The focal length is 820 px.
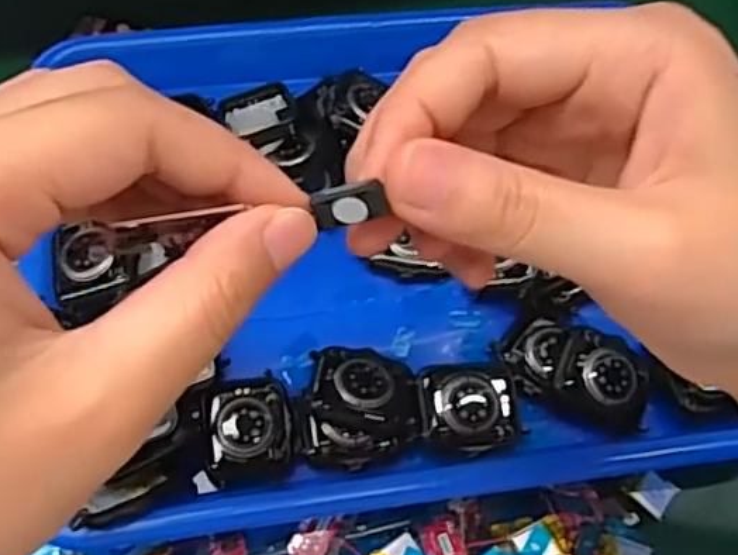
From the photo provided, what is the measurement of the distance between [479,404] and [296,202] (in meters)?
0.192

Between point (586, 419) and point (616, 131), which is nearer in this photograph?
point (616, 131)

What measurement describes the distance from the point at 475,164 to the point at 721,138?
1.99 inches

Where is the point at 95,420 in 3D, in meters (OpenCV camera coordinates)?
(-0.045, 0.024, 0.133)

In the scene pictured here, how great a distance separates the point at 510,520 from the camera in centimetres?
32.8

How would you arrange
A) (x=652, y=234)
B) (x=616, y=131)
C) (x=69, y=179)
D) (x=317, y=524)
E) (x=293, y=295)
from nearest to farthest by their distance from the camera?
(x=69, y=179) → (x=652, y=234) → (x=616, y=131) → (x=317, y=524) → (x=293, y=295)

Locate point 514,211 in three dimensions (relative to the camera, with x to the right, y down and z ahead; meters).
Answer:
(0.029, -0.013, 0.164)

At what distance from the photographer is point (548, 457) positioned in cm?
34.1

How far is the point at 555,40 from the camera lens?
0.170m

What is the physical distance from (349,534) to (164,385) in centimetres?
20.1

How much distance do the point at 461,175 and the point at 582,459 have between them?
21.4 centimetres

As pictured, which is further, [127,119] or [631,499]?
[631,499]

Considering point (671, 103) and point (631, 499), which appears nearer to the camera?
point (671, 103)

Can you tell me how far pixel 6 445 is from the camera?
0.125 m

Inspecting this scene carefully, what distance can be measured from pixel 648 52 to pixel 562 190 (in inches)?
1.34

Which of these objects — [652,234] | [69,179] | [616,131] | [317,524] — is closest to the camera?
[69,179]

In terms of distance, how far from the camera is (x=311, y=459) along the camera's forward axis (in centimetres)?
33.0

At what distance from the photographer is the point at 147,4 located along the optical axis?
117.9 centimetres

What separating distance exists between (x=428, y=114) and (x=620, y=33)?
0.139 ft

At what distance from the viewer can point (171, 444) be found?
311mm

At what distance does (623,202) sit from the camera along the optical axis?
0.164 m

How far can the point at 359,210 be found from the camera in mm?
163

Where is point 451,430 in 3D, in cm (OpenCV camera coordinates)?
(3.3, 6.1, 32.8)
